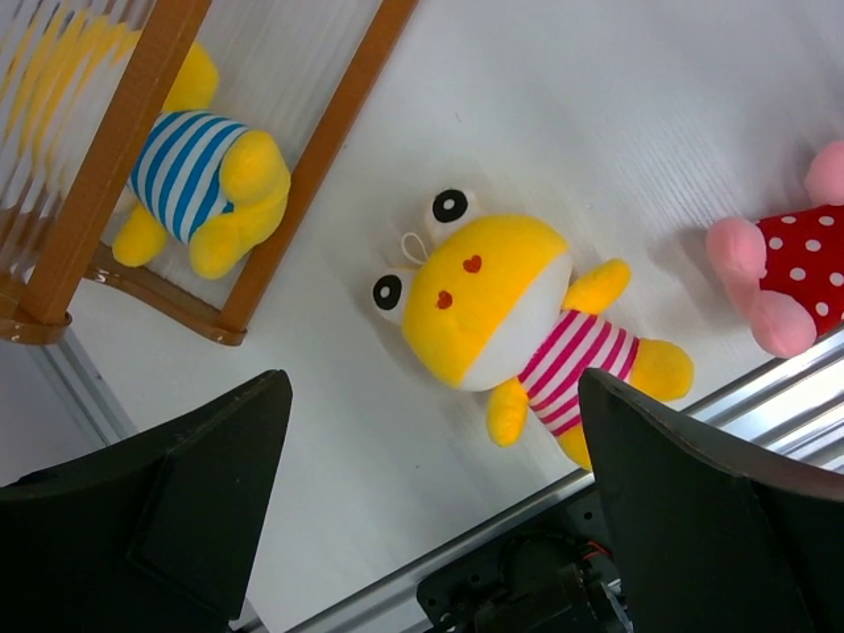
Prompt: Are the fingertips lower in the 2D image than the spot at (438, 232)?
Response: Yes

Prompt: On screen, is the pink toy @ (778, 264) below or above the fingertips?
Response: Above

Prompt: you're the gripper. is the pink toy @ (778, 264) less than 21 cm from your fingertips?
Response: No

